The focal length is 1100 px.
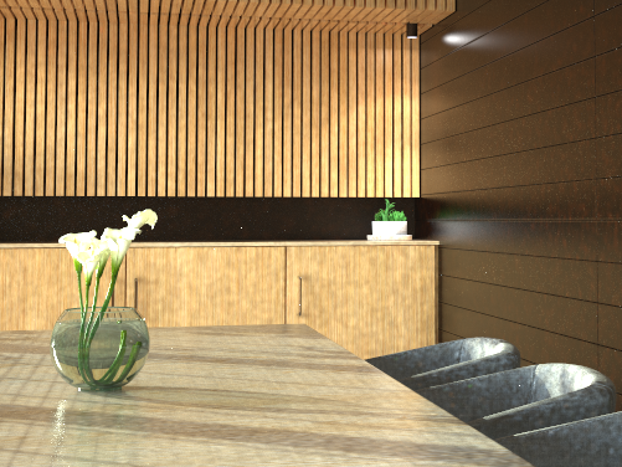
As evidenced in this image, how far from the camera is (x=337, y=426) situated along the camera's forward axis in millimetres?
2766

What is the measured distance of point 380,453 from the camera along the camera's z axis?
7.99 ft

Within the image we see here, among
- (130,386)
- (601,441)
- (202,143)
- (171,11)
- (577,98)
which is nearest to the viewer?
(601,441)

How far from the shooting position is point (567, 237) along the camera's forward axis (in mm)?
6189

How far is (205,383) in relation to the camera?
11.6ft

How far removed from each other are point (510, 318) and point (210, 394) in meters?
4.20

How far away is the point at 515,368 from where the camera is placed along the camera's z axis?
4286 millimetres

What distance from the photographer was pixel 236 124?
9309mm

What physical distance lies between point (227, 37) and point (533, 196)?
3568mm

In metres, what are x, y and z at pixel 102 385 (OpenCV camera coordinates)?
(-0.61, 0.45, 3.36)

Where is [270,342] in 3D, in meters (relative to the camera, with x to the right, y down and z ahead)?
(-0.17, 0.45, 4.69)

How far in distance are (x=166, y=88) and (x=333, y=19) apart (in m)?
1.59

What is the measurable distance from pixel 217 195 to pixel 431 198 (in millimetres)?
1781

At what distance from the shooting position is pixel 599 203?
5.75m

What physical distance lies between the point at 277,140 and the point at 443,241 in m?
1.68

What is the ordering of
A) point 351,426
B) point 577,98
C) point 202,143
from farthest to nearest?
point 202,143
point 577,98
point 351,426

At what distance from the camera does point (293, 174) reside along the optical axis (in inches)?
369

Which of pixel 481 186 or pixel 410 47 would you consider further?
pixel 410 47

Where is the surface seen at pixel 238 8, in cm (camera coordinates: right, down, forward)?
(-55, -172, 840)

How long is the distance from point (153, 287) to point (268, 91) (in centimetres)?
195

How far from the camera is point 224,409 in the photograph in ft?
10.00

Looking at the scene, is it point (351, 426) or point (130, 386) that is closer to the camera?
point (351, 426)

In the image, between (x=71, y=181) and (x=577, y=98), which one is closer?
(x=577, y=98)
